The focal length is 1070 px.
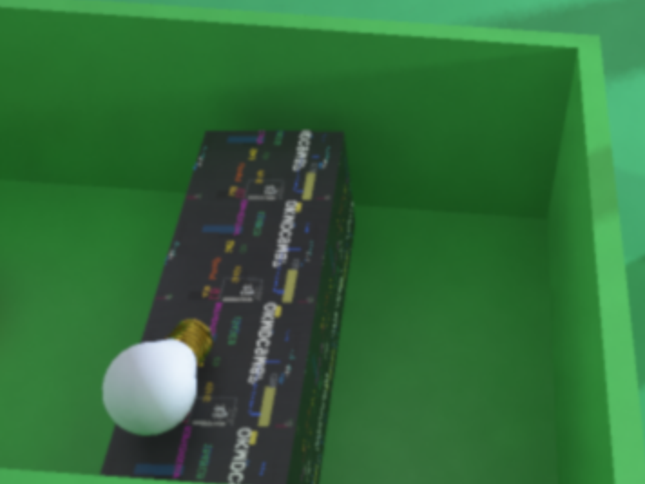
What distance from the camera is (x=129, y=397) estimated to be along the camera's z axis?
38.6cm

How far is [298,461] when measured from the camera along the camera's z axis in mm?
414

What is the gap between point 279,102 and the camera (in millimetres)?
537

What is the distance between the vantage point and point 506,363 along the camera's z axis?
511mm

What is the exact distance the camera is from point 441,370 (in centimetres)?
51.0

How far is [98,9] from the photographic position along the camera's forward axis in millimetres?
513

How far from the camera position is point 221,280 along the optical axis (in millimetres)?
462
